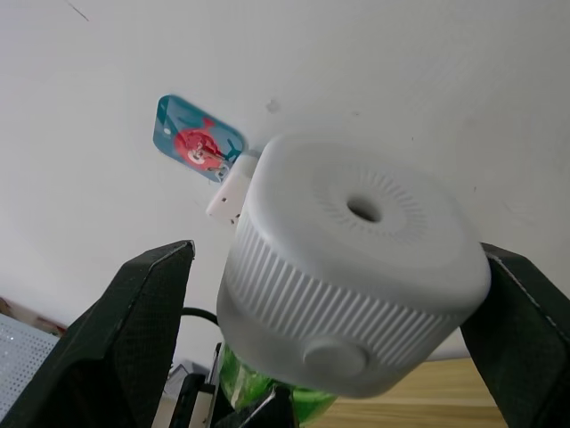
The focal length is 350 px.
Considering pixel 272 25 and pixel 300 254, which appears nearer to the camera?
pixel 300 254

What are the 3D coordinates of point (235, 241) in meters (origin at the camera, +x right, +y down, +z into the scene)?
(-0.011, 0.006, 0.079)

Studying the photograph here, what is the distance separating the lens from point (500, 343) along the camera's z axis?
2.80 inches

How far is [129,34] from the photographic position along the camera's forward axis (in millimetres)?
247

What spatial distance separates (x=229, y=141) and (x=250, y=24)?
93mm

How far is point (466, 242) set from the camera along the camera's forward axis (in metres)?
0.080

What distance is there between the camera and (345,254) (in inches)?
2.61

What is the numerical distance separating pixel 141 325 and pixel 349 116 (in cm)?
20.0

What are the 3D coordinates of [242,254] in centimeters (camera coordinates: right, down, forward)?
(-0.9, 0.9, 7.2)

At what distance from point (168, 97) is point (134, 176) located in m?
0.118

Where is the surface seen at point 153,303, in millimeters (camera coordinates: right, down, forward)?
(-27, 19, 71)

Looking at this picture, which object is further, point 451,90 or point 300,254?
point 451,90

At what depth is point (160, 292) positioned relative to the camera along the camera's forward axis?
0.242ft

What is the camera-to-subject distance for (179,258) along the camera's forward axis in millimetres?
83

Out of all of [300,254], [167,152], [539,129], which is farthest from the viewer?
[167,152]

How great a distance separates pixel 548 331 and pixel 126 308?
0.076 meters

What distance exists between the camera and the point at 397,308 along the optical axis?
0.067 metres

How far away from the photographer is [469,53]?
0.177 m

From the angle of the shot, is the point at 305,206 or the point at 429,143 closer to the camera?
the point at 305,206

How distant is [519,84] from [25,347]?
1085mm

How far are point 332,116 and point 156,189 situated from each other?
210 millimetres

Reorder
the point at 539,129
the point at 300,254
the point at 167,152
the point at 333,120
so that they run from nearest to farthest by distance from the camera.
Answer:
the point at 300,254
the point at 539,129
the point at 333,120
the point at 167,152

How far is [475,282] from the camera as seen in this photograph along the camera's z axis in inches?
2.76
